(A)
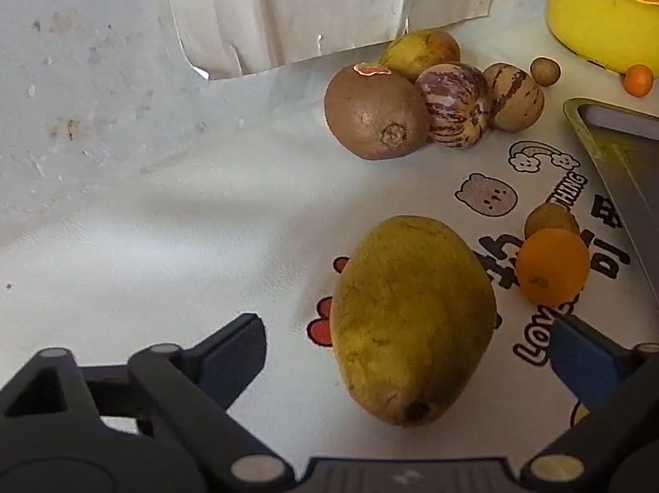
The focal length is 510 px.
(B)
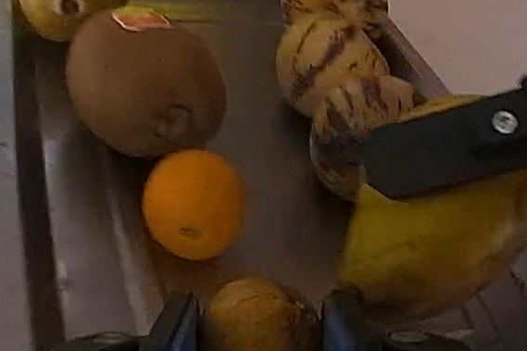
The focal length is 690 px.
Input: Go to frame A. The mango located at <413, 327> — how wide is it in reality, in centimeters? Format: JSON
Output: {"answer_cm": 5.1}
